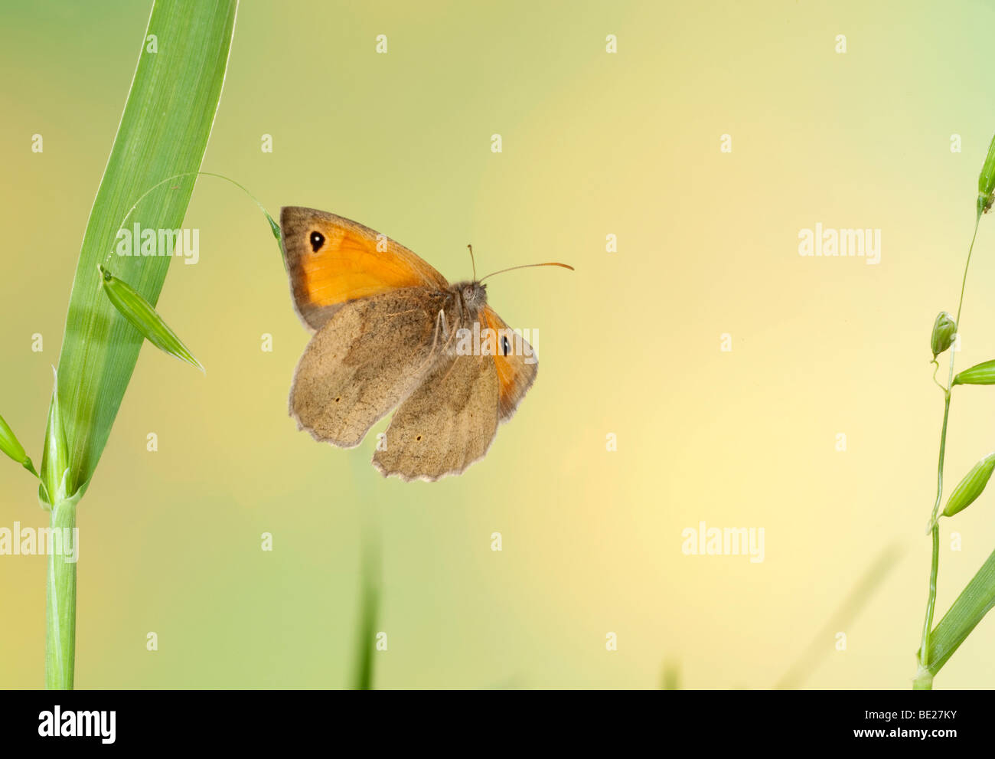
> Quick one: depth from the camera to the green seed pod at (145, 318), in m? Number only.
0.089
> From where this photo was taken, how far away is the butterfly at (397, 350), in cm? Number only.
11.2
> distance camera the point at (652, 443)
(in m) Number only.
0.140
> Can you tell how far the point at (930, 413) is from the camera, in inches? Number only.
5.6
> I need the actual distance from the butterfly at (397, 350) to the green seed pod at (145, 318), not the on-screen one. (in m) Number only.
0.035
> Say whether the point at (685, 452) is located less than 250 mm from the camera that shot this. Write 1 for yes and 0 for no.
1
